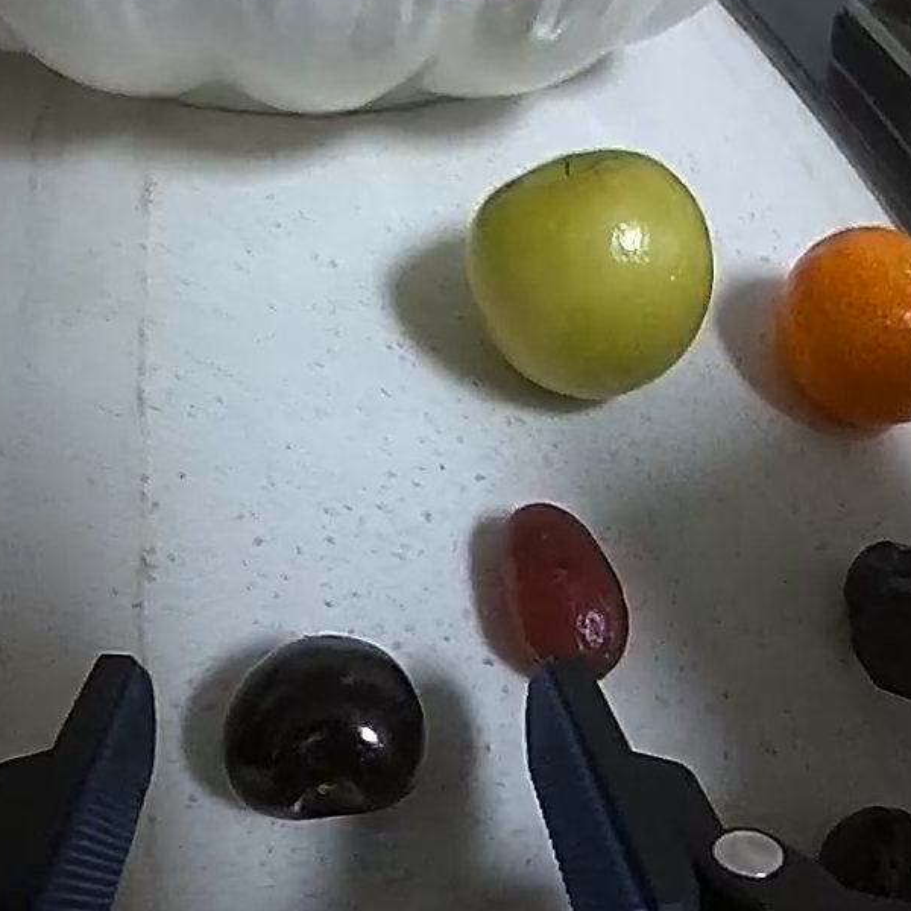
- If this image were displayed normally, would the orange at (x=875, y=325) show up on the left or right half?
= right
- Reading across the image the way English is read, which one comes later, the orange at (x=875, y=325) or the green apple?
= the orange
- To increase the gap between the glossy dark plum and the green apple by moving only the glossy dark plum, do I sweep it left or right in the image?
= left
